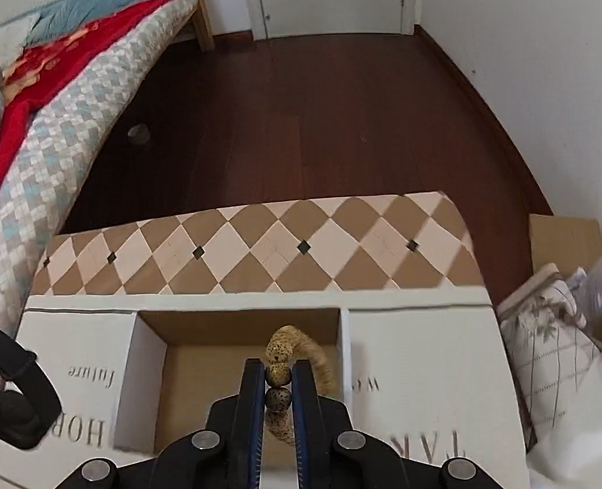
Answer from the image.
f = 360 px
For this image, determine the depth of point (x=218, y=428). 3.1 in.
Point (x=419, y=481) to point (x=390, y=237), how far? 13.6 in.
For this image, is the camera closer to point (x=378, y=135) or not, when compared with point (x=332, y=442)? No.
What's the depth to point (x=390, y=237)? 15.4 in.
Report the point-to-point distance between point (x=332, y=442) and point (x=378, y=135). 49.3 in.
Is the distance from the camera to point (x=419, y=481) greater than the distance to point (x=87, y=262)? No.
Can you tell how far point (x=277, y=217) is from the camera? 16.5 in.
